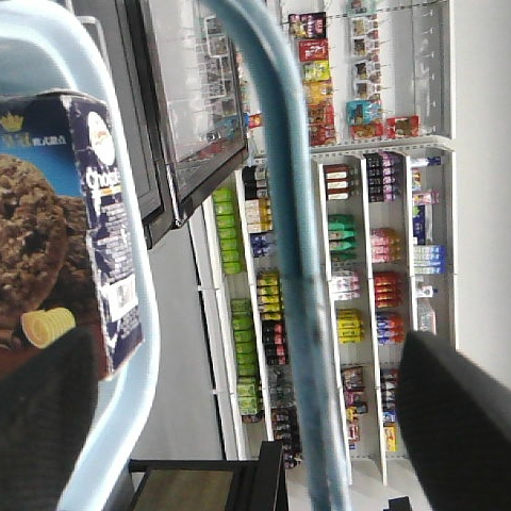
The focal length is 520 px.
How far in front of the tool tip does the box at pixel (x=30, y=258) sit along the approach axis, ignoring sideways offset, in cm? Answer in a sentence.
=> The box at pixel (x=30, y=258) lies ahead of the gripper tips, along the gripper axis, by 11.4 cm.
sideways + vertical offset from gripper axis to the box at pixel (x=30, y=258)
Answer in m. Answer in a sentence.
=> The in-plane displacement from the gripper axis to the box at pixel (x=30, y=258) amounts to 0.098 m left and 0.025 m down.
